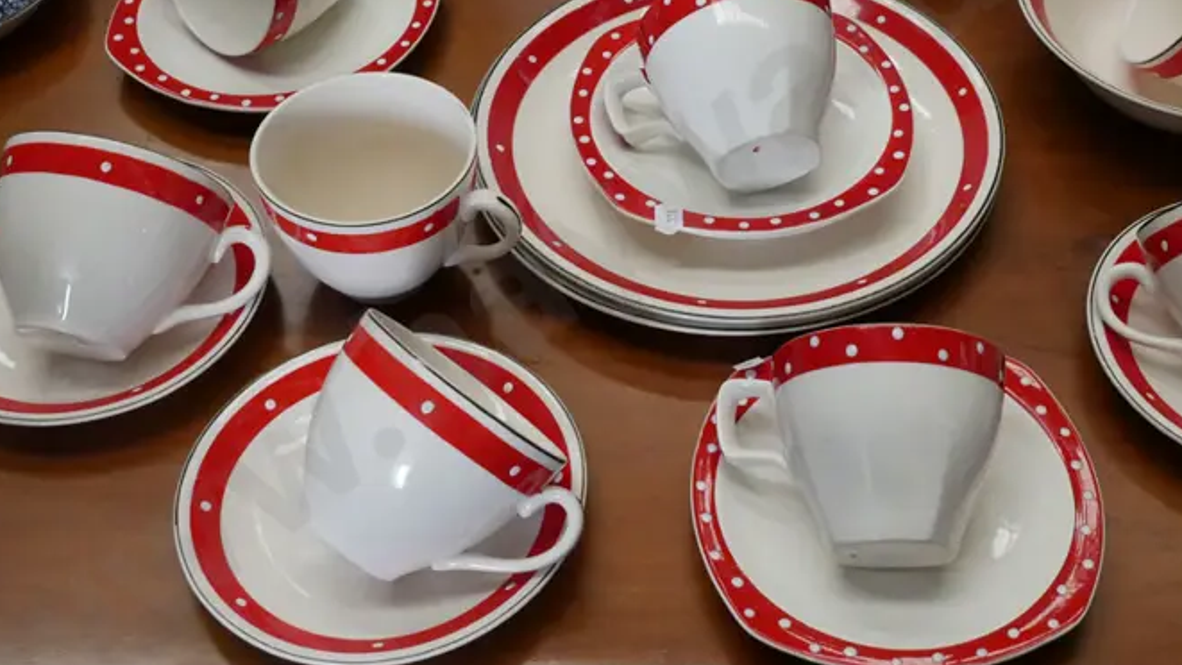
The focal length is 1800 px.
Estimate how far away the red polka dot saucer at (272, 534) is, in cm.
67.1
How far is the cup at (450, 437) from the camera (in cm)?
64.5
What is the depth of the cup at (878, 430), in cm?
67.0
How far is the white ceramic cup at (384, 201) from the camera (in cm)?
74.5
